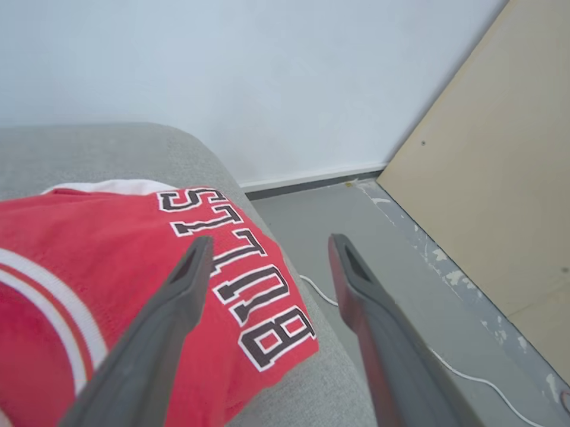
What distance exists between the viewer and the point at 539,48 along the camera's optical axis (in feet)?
2.019

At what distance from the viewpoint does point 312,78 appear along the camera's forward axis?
574mm

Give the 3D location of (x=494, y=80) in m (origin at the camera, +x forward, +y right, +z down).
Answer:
(0.698, 0.492, -0.313)

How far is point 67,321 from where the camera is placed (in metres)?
0.119

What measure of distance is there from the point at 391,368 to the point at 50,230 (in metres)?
0.163

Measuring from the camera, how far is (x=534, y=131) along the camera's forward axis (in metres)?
0.655

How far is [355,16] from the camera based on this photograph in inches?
20.37

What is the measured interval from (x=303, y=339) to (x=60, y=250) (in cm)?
14.7

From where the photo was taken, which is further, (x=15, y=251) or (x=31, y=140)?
(x=31, y=140)

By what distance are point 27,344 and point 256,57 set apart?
495 mm

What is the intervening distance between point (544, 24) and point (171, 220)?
2.731 ft

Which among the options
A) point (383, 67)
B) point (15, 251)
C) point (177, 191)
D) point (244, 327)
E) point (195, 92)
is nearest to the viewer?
point (15, 251)

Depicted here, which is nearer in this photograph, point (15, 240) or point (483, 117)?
point (15, 240)

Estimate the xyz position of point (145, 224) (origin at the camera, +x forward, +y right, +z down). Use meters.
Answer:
(0.174, -0.084, 0.007)

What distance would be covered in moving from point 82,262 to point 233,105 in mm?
456

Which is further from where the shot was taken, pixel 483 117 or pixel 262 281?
pixel 483 117

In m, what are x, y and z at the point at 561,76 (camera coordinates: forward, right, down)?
(0.595, 0.566, -0.282)

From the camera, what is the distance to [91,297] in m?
0.134

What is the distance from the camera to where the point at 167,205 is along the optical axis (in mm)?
199

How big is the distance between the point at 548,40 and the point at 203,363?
2.809 feet

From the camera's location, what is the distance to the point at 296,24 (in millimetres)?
483

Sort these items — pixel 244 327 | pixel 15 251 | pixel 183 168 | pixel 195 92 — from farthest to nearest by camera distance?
pixel 195 92 → pixel 183 168 → pixel 244 327 → pixel 15 251

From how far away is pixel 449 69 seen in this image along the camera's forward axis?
74.2 cm
